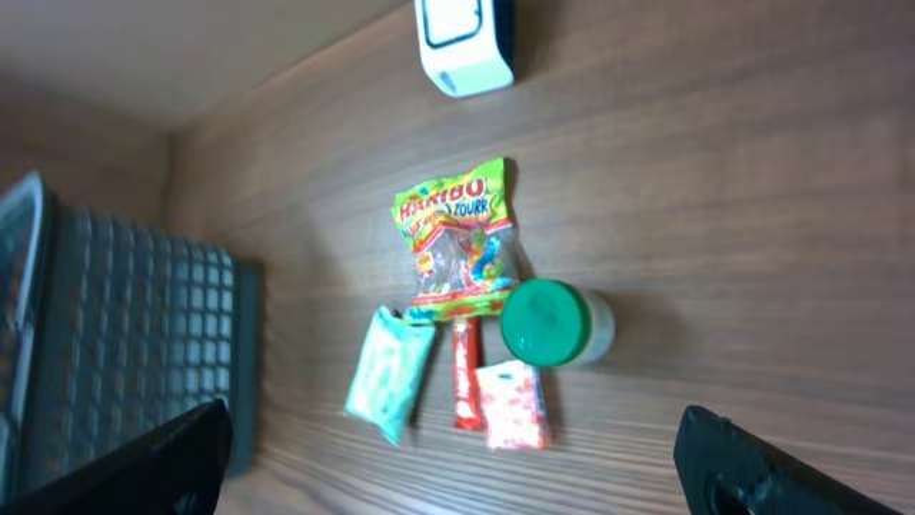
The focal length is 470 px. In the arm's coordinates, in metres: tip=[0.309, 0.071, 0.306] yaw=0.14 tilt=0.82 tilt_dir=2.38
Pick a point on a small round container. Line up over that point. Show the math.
Small round container: at (558, 316)
Spot straight below the gripper: (687, 364)
Error right in the image ≈ -0.071 m
Error up in the image ≈ 0.034 m
Image right, in the arm's axes = (cos(yaw), sin(yaw)) = (cos(0.14), sin(0.14)) = (0.990, 0.140)
Image up, in the arm's axes = (-sin(yaw), cos(yaw)) = (-0.140, 0.990)
Move = error right · image right + error up · image up = -0.071 · (0.990, 0.140) + 0.034 · (-0.140, 0.990) = (-0.075, 0.024) m
New position = tip + move = (0.309, 0.071) + (-0.075, 0.024) = (0.234, 0.095) m
Length of the move = √((-0.075)² + 0.024²) = 0.079 m
Already lined up (within 0.02 m)? 0.079 ≥ 0.02, so no
